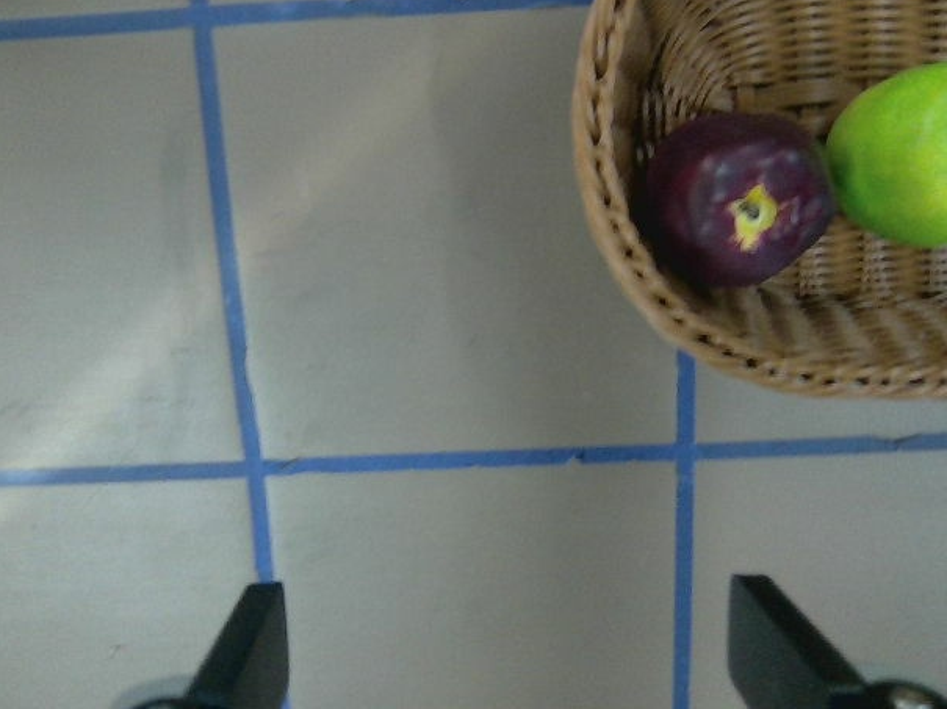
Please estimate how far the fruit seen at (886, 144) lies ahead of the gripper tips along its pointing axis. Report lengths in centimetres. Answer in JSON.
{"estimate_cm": 15.0}
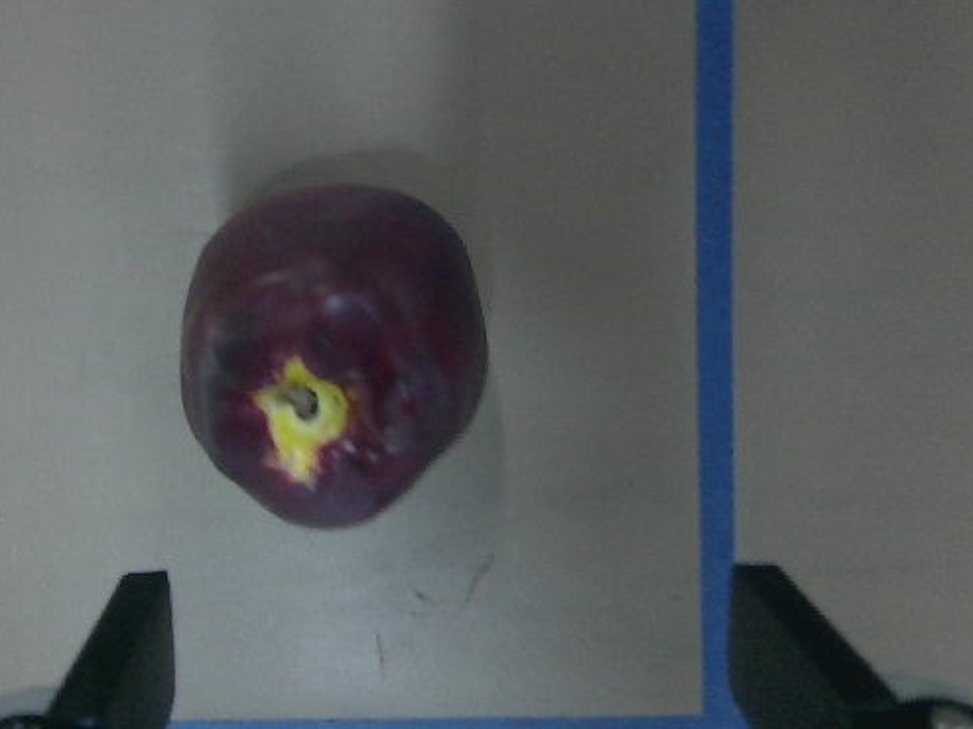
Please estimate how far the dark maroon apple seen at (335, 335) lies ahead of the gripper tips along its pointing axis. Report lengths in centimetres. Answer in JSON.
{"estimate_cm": 4.4}
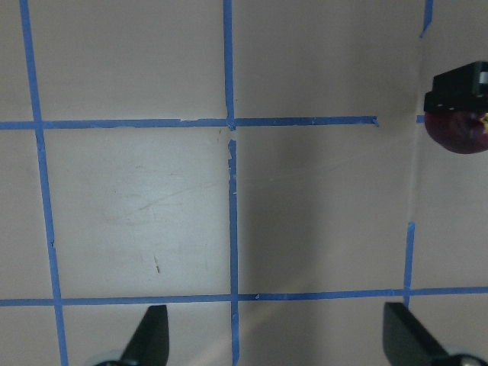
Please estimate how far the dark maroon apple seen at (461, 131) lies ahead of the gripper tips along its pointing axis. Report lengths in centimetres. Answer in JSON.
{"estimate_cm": 19.5}
